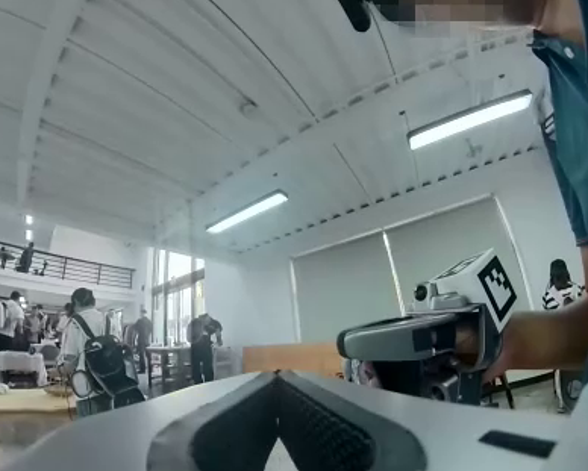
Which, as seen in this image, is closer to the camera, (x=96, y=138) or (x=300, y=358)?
(x=96, y=138)

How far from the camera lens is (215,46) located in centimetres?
117.3

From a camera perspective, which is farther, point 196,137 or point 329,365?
point 329,365

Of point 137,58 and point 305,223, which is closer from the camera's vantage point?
point 137,58

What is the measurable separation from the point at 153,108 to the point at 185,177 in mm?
911

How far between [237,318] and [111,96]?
4.138 meters

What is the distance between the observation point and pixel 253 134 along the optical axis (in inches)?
75.76

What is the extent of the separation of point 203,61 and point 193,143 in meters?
0.772

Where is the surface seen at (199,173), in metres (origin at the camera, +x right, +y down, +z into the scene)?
(-0.983, -0.670, 2.257)

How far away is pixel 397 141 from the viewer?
223.6 cm

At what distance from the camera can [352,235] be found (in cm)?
360.4

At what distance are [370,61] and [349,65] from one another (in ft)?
0.515

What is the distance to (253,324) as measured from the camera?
13.529 feet

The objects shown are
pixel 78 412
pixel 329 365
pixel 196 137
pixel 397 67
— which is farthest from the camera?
pixel 329 365

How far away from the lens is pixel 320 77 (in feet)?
4.993

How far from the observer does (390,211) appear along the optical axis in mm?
3375

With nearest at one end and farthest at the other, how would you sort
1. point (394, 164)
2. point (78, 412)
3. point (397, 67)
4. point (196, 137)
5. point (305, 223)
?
1. point (78, 412)
2. point (397, 67)
3. point (196, 137)
4. point (394, 164)
5. point (305, 223)

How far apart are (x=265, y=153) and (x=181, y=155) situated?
815 mm

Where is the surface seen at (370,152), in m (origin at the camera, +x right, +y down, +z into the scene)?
(0.818, -0.889, 2.358)

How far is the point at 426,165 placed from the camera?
8.775 feet

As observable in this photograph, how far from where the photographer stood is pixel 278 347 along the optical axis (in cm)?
350.6

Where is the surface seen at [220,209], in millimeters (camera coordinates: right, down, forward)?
(-987, -359, 2989)

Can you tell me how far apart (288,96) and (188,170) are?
1.245 metres
